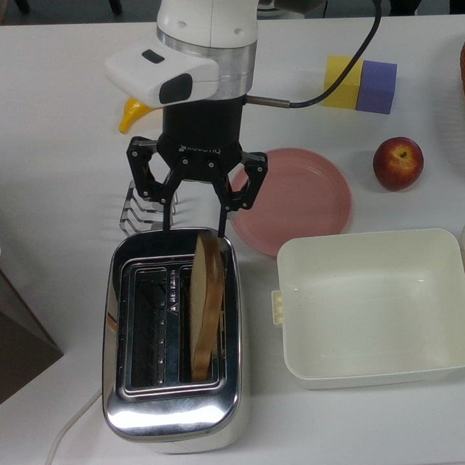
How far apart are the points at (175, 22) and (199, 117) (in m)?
0.084
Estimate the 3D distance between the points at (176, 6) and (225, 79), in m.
0.069
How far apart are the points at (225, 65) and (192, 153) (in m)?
0.113
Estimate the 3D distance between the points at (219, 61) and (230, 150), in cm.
10.8
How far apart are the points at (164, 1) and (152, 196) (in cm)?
20.6
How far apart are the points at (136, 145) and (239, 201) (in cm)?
11.8
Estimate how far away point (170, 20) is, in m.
0.470
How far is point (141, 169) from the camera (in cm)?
57.7
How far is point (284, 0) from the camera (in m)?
0.556
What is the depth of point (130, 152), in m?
0.564
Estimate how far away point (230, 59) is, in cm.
48.5
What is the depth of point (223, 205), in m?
0.608
